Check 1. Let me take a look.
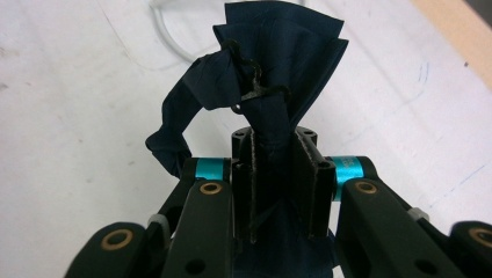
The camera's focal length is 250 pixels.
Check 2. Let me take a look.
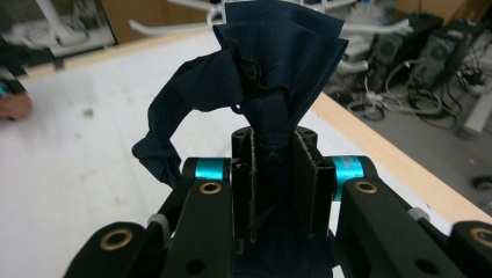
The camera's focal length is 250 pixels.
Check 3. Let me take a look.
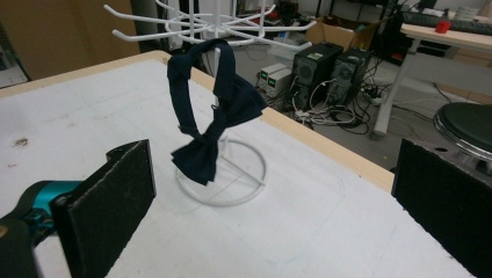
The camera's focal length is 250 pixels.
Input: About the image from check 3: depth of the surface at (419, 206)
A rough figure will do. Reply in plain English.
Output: Around 8 centimeters.
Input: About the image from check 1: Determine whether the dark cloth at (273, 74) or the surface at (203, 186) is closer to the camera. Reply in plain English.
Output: The surface at (203, 186) is in front.
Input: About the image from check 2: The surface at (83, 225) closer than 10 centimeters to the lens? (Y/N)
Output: N
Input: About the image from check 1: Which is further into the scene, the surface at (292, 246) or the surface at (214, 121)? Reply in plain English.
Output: Probably the surface at (214, 121).
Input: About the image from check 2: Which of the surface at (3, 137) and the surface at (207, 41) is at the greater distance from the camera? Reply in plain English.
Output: The surface at (207, 41) is farther.
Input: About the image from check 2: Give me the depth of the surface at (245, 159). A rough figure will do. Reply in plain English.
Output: About 9 centimeters.
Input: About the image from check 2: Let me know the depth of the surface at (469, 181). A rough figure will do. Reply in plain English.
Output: It's 109 centimeters away.
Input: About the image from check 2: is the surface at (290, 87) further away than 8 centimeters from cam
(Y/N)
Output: Y
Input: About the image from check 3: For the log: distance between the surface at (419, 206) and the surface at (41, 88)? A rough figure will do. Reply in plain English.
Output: I'd say 69 centimeters.
